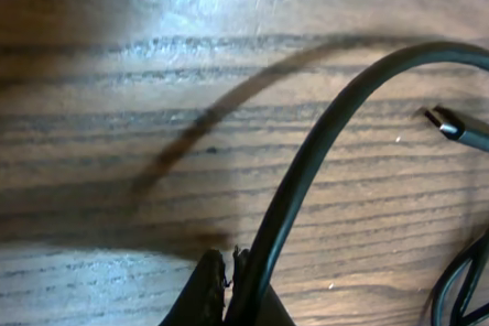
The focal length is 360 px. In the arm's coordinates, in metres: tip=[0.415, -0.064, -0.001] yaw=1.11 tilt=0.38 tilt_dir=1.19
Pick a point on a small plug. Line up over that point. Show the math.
Small plug: at (448, 123)
Where the gripper would land: (220, 251)
Offset right in the image ≈ 0.077 m
Offset up in the image ≈ 0.029 m
Image right, in the arm's axes = (cos(yaw), sin(yaw)) = (cos(1.11), sin(1.11)) = (0.445, 0.896)
Image up, in the arm's axes = (-sin(yaw), cos(yaw)) = (-0.896, 0.445)
Move = offset right × image right + offset up × image up = 0.077 × (0.445, 0.896) + 0.029 × (-0.896, 0.445) = (0.008, 0.082) m
Target = tip + move = (0.415, -0.064) + (0.008, 0.082) = (0.423, 0.018) m
Distance to move = √(0.008² + 0.082²) = 0.082 m
Already lined up (within 0.02 m)? 0.082 ≥ 0.02, so no
